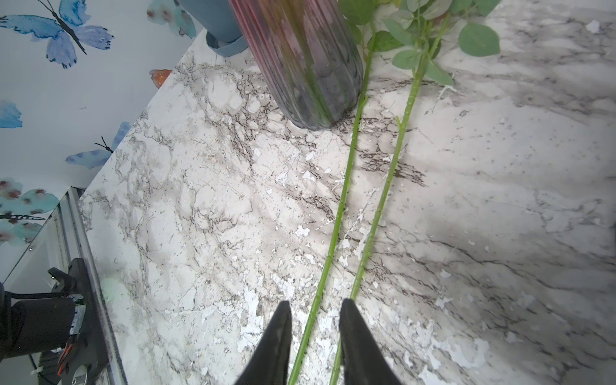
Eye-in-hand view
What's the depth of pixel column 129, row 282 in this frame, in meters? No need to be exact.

Approximately 0.32 m.

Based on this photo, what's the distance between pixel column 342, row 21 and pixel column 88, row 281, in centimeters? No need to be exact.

Approximately 50 cm.

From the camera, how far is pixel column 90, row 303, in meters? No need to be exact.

Approximately 0.33 m.

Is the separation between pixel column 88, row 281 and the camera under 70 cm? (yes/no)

Yes.

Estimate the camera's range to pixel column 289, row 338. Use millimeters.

Approximately 85 mm.

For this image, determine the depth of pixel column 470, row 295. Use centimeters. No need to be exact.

Approximately 16 cm.

